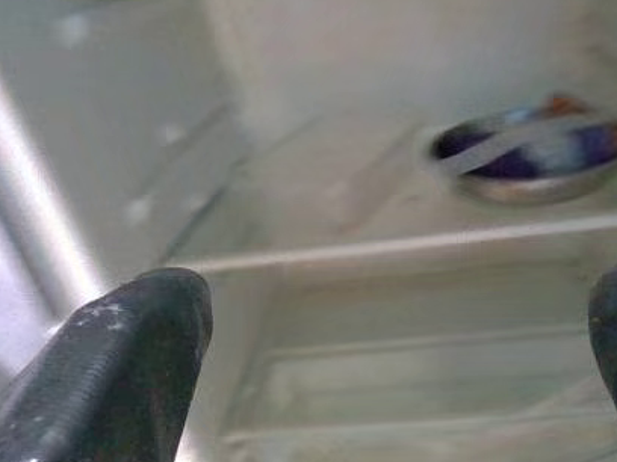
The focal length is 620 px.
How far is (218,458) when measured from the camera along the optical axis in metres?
0.529

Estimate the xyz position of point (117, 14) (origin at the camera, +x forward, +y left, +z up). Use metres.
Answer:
(0.452, 0.133, 0.151)

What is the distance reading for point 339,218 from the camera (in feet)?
1.514

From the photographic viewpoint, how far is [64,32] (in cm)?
39.6

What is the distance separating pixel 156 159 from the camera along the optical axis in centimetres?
49.3

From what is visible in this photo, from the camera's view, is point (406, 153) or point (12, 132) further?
point (406, 153)

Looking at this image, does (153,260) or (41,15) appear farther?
(153,260)

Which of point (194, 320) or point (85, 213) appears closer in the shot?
point (194, 320)

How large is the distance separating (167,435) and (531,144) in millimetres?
436

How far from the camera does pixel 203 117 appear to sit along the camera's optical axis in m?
0.583

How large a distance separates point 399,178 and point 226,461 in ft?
0.957

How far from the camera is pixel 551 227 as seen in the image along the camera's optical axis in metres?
0.409

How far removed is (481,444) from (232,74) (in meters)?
0.438

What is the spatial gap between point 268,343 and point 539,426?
30.5 centimetres

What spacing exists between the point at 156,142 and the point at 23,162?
145mm

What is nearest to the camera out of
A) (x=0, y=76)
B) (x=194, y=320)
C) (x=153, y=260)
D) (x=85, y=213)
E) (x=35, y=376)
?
(x=35, y=376)

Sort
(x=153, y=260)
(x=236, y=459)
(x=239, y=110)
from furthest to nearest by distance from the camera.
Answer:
(x=239, y=110)
(x=236, y=459)
(x=153, y=260)

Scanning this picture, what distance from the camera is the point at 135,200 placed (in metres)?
0.457

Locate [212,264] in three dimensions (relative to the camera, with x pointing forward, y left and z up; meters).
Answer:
(0.481, 0.073, -0.027)

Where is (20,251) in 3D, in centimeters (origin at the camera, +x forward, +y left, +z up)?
(38.2, 17.1, -1.3)

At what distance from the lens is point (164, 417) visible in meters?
0.082

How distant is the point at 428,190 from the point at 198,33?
273mm

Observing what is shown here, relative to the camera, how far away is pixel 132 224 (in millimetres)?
449
